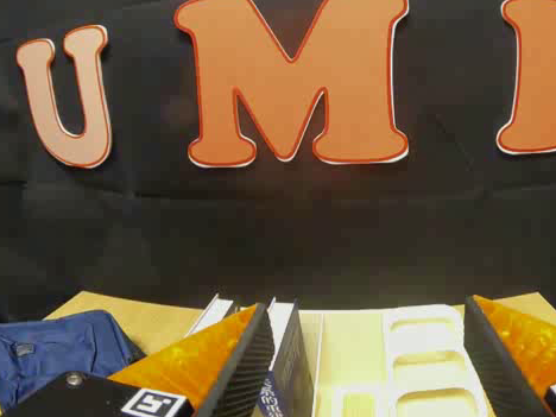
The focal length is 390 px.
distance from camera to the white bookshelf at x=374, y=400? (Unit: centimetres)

52.9 centimetres.

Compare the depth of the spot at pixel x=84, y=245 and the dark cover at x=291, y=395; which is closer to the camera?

The dark cover at x=291, y=395.

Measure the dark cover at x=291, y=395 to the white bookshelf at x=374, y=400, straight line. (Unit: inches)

6.8 inches.

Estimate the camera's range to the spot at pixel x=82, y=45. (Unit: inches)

27.4 inches.

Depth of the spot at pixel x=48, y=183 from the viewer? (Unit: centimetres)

82.5 centimetres.

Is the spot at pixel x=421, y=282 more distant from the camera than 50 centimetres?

Yes.

